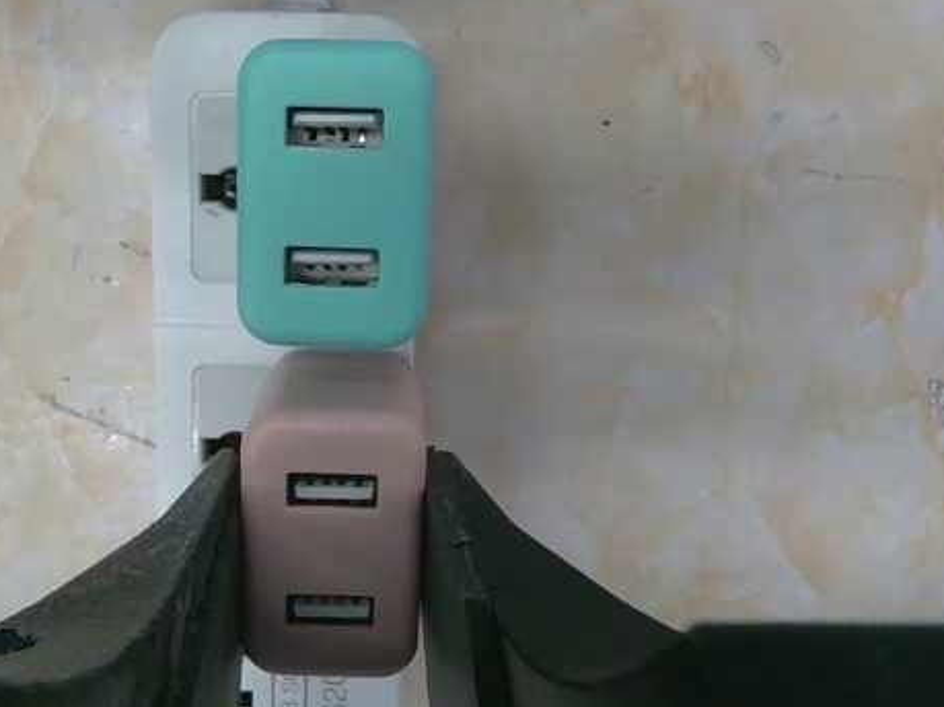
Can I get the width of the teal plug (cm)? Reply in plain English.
Around 2.5 cm, I'd say.
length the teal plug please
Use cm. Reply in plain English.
Around 4.0 cm long.
